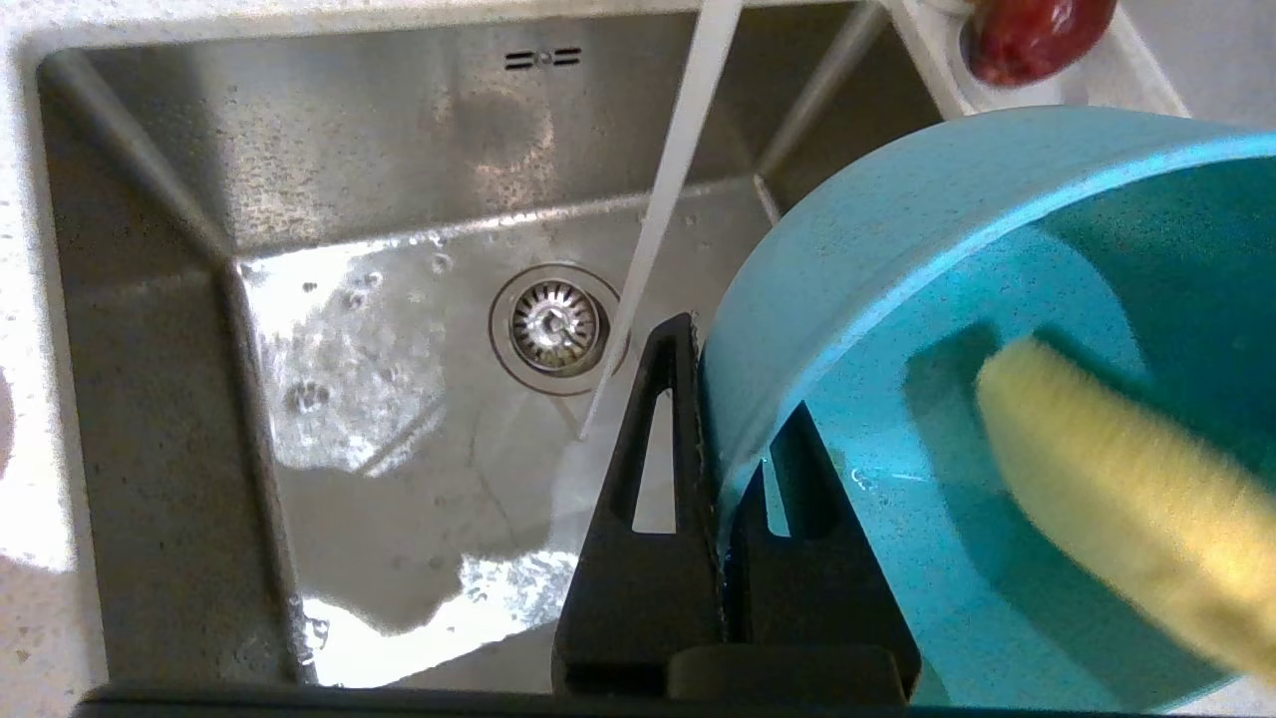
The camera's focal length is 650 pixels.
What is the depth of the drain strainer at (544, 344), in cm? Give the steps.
Actual span: about 11.1 cm
Edges: (533, 389), (565, 264)
Span in the image = sqrt((565 - 533)^2 + (389 - 264)^2) = 129 px
Distance = focal length * actual span / span in the image = 650 * 11.1 / 129 = 55.9 cm
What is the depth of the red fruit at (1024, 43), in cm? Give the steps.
Actual span: about 6.8 cm
Edges: (972, 43), (1095, 43)
Span in the image = 1095 - 972 = 123 px
Distance = focal length * actual span / span in the image = 650 * 6.8 / 123 = 35.9 cm
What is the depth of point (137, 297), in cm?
33.0
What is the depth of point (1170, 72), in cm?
38.4
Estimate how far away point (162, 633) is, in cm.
27.6
